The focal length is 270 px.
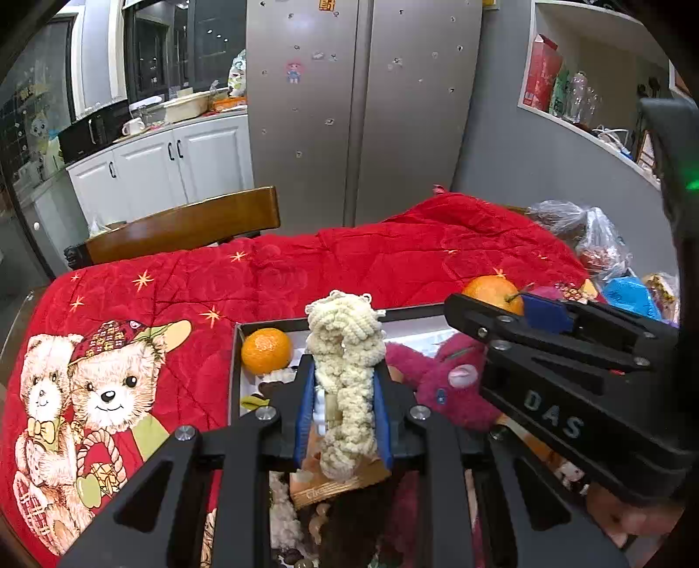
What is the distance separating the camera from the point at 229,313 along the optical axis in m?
0.244

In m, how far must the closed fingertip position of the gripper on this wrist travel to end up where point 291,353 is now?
0.069

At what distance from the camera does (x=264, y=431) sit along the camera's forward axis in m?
0.069

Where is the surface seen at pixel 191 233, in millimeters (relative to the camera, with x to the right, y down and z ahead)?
(-265, -102, 410)

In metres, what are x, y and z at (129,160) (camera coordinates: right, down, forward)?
(-1.210, -0.750, 1.028)

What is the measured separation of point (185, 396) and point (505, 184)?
3.736 feet

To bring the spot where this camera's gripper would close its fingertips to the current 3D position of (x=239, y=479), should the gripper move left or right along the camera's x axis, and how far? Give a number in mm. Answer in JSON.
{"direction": "left", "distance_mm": 24}

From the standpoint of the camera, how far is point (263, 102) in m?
0.756

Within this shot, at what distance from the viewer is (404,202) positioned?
3.809 feet

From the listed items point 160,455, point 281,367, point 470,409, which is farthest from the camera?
point 281,367

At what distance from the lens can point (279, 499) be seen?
0.350ft

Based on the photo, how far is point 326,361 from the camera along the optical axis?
0.106 m

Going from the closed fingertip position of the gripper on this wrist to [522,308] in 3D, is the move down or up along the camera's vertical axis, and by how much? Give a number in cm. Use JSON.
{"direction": "up", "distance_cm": 2.6}

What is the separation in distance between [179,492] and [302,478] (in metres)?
0.086

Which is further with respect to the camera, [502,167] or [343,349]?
[502,167]

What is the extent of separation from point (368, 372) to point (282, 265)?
208 mm

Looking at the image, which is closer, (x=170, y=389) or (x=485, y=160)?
(x=170, y=389)

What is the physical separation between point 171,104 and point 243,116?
1.512 ft

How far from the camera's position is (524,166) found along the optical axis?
2.393 feet

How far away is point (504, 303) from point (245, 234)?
1.340 feet

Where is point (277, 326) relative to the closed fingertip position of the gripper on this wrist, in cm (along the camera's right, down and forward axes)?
(-4.9, -0.9, 6.7)

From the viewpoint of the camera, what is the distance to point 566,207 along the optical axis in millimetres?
421

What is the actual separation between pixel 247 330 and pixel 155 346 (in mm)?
114

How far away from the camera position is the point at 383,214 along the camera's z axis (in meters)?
1.194

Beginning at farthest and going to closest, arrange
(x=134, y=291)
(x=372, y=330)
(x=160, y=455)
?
1. (x=134, y=291)
2. (x=372, y=330)
3. (x=160, y=455)

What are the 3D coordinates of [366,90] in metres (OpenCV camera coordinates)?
(0.086, -0.742, 0.781)

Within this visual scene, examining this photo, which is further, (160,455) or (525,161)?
(525,161)
